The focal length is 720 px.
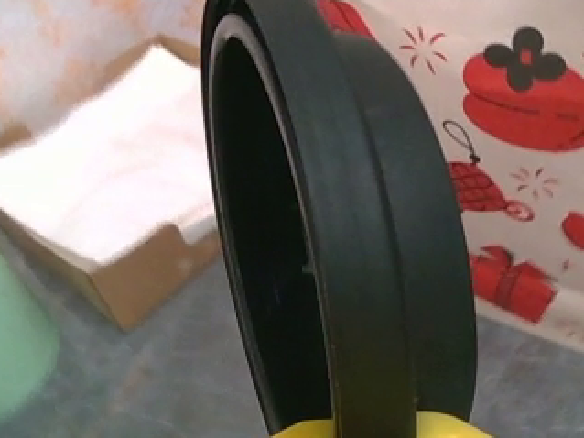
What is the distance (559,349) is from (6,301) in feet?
1.07

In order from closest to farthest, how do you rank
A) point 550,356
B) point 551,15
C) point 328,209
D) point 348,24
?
point 328,209 → point 551,15 → point 348,24 → point 550,356

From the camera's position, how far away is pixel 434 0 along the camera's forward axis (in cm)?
27.1

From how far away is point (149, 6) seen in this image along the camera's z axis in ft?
2.24

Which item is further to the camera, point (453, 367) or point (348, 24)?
point (348, 24)

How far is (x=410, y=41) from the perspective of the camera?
28.9 cm

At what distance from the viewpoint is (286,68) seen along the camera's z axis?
0.266 feet

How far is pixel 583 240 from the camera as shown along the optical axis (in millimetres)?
322

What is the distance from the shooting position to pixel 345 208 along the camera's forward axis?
0.07m

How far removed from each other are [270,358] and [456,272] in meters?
0.07

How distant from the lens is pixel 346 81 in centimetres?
8.0

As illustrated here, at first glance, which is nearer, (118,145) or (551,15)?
(551,15)

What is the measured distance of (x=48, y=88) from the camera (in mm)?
649

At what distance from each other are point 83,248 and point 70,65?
0.798 ft

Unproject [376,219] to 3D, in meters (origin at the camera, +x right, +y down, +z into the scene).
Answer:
(0.009, 0.000, 0.074)

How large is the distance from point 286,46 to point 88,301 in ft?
1.52

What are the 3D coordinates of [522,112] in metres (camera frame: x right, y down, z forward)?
(0.094, -0.043, 0.283)
